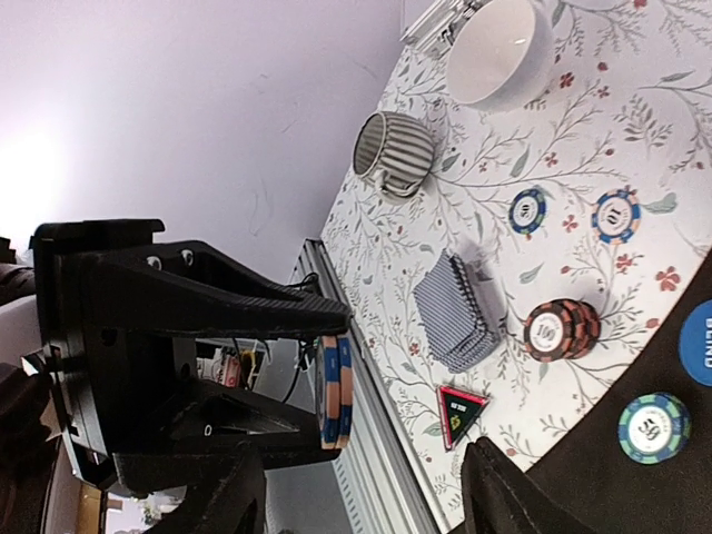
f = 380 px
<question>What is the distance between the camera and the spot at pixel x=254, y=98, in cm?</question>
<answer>It's 62.7 cm away.</answer>
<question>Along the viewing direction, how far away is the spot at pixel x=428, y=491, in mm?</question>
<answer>About 326 mm from the camera.</answer>
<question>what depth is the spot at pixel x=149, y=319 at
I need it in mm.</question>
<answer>Somewhere near 95 mm.</answer>
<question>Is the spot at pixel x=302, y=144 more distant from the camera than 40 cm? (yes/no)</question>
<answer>yes</answer>
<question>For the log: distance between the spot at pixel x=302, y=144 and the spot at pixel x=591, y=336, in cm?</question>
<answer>61.8 cm or so.</answer>
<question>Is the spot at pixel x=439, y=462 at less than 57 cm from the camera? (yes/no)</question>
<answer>yes</answer>
